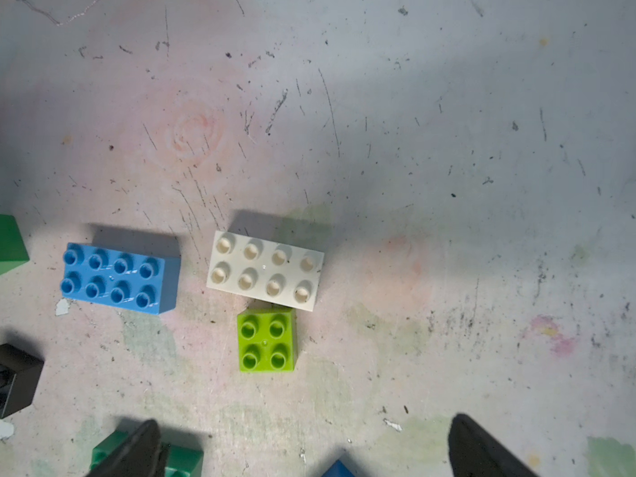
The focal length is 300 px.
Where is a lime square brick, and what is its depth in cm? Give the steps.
Pixel: (265, 326)
Endpoints: (238, 341), (295, 338)
Size in the image = sqrt((295 - 238)^2 + (341 - 338)^2) = 57 px
True size: about 3.3 cm
Distance = focal length * true size / size in the image = 300 * 3.3 / 57 = 17.4 cm
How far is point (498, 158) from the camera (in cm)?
17.7
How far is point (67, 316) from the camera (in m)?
0.211
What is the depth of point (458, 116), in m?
0.179
